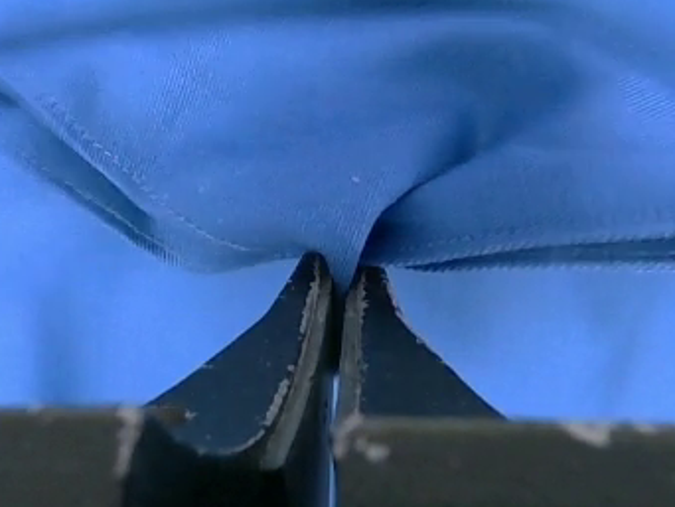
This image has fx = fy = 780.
> how far away is the point at (504, 40) from the camera in this shot
I need it in mm. No need to be exact. Answer in JSON.
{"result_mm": 158}
> Tell me how far into the scene the point at (468, 14) sits, measured from the camera. I need it in mm. No need to be exact. Answer in JSON.
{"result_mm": 159}
> How far is the point at (468, 14) located from the point at (484, 283) in mm? No need to be exact. Answer in JSON.
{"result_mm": 68}
> the point at (421, 107) vs the point at (484, 283), which is further away
Answer in JSON.
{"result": "point at (484, 283)"}
> Is the separation between the point at (326, 119) and the camera under 100 millimetres? Answer in JSON.
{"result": false}
